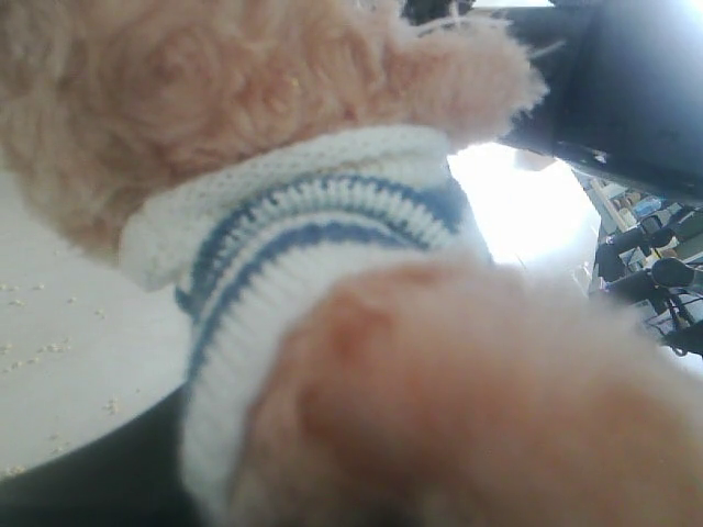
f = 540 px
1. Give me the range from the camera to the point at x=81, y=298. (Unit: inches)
~10.1 inches.
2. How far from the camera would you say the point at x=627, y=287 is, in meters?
~1.069 meters.
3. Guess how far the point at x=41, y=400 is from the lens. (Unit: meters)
~0.220 meters.
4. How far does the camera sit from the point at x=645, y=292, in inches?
~41.4 inches.
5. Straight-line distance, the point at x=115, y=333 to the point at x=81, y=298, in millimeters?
~23 millimeters.
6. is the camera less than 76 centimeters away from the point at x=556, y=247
No.
